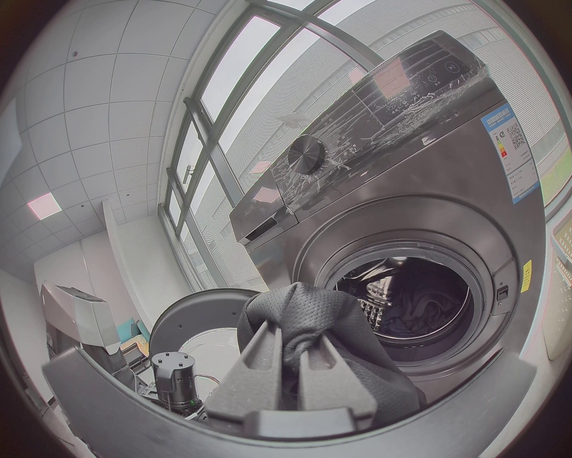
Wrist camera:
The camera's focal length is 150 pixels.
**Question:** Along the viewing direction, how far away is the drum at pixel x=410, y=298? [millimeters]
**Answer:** I'd say 324 mm.

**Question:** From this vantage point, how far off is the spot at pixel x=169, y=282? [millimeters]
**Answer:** The depth is 2846 mm.

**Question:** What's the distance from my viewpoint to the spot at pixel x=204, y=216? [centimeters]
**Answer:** 218.5 cm from the camera.

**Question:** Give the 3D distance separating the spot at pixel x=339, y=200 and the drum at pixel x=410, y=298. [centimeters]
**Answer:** About 36.1 cm.

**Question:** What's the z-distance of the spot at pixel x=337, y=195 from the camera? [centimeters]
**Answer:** Roughly 21.7 cm from the viewpoint.

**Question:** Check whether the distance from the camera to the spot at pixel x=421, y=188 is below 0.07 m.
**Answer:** No

